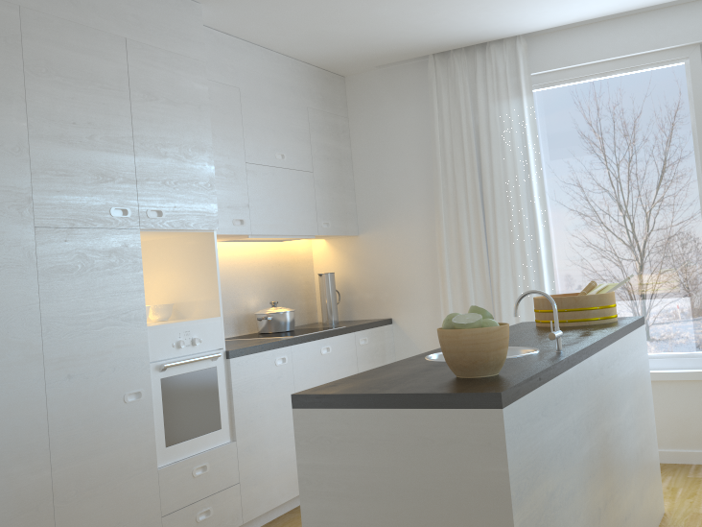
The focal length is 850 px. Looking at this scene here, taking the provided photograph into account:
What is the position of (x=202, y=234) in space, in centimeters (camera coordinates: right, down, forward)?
(-74, -14, 423)

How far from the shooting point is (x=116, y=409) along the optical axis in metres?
3.45

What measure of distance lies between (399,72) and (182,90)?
7.43 feet

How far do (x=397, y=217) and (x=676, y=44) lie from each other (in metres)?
2.05

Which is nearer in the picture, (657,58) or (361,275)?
(657,58)

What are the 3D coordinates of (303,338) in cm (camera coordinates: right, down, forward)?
(-27, 43, 486)

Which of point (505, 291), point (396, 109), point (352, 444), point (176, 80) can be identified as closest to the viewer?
point (352, 444)

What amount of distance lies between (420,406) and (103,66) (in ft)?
7.12

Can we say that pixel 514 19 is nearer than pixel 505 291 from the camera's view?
Yes

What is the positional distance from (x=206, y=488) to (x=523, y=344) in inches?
64.8

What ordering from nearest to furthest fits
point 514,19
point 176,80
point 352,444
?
point 352,444, point 176,80, point 514,19

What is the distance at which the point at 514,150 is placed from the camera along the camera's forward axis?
548 centimetres

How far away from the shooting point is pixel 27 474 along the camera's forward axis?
301 centimetres

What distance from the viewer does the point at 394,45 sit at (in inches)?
212

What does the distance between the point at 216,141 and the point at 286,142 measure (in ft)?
2.51

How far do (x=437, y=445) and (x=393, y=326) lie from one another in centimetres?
379

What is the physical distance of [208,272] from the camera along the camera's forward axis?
421 centimetres

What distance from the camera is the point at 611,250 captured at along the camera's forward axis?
213 inches

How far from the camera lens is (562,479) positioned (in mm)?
2566

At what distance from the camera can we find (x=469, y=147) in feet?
18.5

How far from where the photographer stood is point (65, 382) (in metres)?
3.21

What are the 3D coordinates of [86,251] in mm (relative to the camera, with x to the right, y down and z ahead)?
(-1065, -50, 3364)

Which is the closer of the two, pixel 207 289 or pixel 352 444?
pixel 352 444
